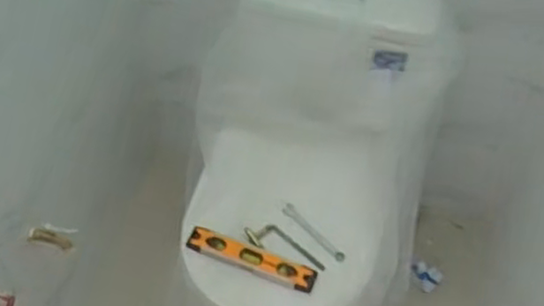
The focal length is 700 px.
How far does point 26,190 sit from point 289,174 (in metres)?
0.44

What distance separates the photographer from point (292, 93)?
1241 millimetres

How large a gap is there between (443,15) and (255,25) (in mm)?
322

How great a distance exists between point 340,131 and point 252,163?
6.53 inches

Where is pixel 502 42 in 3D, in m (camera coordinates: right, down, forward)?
(0.457, -0.219, 1.394)

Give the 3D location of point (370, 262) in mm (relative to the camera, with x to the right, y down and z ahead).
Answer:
(163, 181, 1151)

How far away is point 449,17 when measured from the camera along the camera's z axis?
1193mm

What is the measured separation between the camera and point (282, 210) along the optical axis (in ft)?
3.97

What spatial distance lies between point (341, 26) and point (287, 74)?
0.12 metres

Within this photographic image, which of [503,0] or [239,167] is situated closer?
[239,167]

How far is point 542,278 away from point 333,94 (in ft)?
1.50

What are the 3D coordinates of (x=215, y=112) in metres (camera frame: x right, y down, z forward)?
(-0.101, -0.072, 1.237)

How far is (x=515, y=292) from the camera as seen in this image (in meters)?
1.18

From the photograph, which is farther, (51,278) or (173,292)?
(173,292)

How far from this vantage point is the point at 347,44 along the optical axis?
122.0 cm

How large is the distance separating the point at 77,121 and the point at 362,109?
49.9 cm

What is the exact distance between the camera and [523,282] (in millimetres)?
1165

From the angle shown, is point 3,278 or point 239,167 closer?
point 3,278

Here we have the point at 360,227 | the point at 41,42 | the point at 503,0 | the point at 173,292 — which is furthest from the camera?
the point at 173,292

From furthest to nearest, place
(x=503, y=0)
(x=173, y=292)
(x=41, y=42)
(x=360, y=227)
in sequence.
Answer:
(x=173, y=292), (x=503, y=0), (x=360, y=227), (x=41, y=42)

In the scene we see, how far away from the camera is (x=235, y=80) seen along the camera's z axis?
123.8 cm

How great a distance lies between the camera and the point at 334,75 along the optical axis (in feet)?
4.03

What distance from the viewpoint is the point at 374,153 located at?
1.21 meters
